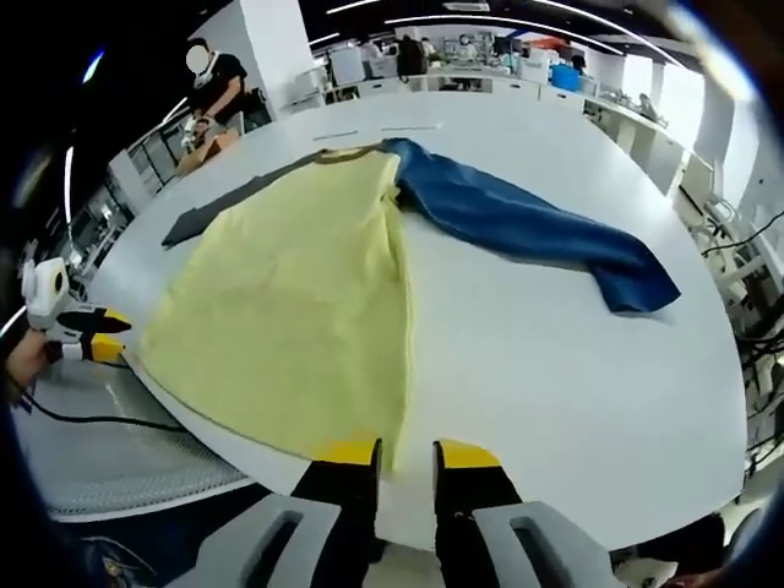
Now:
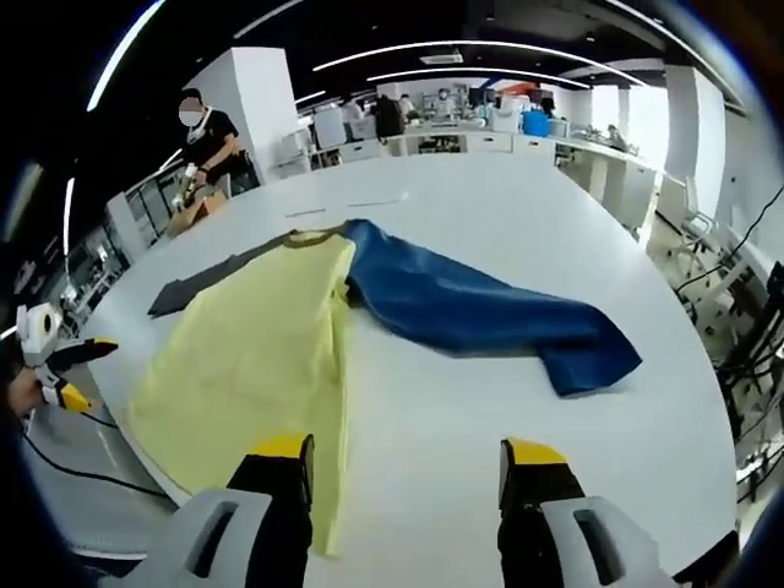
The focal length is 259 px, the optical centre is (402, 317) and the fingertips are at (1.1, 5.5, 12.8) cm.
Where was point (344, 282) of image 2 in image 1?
[395, 186]
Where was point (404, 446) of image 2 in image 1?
[474, 345]
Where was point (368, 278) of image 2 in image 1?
[420, 184]
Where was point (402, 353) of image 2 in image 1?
[462, 253]
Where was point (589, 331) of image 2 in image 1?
[635, 259]
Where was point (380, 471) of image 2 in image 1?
[450, 372]
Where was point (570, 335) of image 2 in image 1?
[618, 258]
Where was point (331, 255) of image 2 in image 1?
[373, 167]
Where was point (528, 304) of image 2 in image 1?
[578, 224]
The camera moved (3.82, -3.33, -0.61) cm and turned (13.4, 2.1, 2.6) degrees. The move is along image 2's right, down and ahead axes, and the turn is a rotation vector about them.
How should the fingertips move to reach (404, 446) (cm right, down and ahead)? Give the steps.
Same point in image 1: (474, 345)
Lens distortion: small
With the camera's turn undone = (474, 345) rotated by (-13.4, -2.1, -2.6) degrees = (470, 405)
Shift in x = 470 - 404 = 66 px
Pixels from centre = 470 - 402 = 68 px
Depth = (focal length * move right - pixels from centre * move ahead) / shift = (259 * 3.82 - 68 * (-0.61)) / 66 = (989.38 - (-41.48)) / 66 = 1030.86 / 66 = 15.6 cm
Right of the camera: about 0.1 cm
Down from the camera: about 8.5 cm
Offset = (right, down, depth) - fingertips = (0.1, 8.5, 15.6) - (1.1, 5.5, 12.8) = (-1.0, 3.0, 2.8) cm
If I closed now, would that point be between the fingertips? no
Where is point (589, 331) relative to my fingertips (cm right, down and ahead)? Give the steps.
Same point in image 1: (635, 259)
Lens distortion: too large to triangulate
Depth by eye: about 18.1 cm
Right of the camera: about 16.1 cm
Down from the camera: about 1.2 cm
Offset = (right, down, depth) - fingertips = (16.1, 1.2, 18.1) - (1.1, 5.5, 12.8) = (15.0, -4.3, 5.3) cm
If I closed now, would that point be between the fingertips? no
